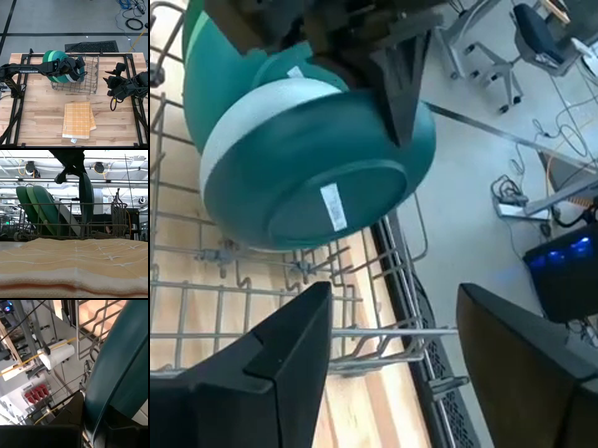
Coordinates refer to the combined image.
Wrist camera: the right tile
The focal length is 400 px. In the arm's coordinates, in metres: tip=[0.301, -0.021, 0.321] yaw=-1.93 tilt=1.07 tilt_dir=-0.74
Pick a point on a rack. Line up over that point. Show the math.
Rack: pixel (208, 310)
Going straight down, the gripper lands at: (151, 426)
Offset right in the image ≈ 0.024 m
Offset up in the image ≈ 0.109 m
Image right, in the arm's axes = (cos(yaw), sin(yaw)) = (cos(-1.93), sin(-1.93)) = (-0.352, -0.936)
Image up, in the arm's axes = (-sin(yaw), cos(yaw)) = (0.936, -0.352)
Move = offset right · image right + offset up · image up = 0.024 · (-0.352, -0.936) + 0.109 · (0.936, -0.352) = (0.094, -0.061) m
Goal = tip + move = (0.301, -0.021) + (0.094, -0.061) = (0.395, -0.082) m
Length of the move = √(0.094² + (-0.061)²) = 0.112 m
Already lined up (within 0.02 m)? 0.112 ≥ 0.02, so no
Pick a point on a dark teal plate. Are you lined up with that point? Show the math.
Dark teal plate: pixel (319, 174)
Going straight down, the gripper lands at: (151, 426)
Offset right in the image ≈ 0.027 m
Offset up in the image ≈ 0.132 m
Image right, in the arm's axes = (cos(yaw), sin(yaw)) = (cos(-1.93), sin(-1.93)) = (-0.352, -0.936)
Image up, in the arm's axes = (-sin(yaw), cos(yaw)) = (0.936, -0.352)
Move = offset right · image right + offset up · image up = 0.027 · (-0.352, -0.936) + 0.132 · (0.936, -0.352) = (0.114, -0.072) m
Goal = tip + move = (0.301, -0.021) + (0.114, -0.072) = (0.415, -0.093) m
Length of the move = √(0.114² + (-0.072)²) = 0.135 m
Lined up (within 0.02 m)? 0.135 ≥ 0.02, so no
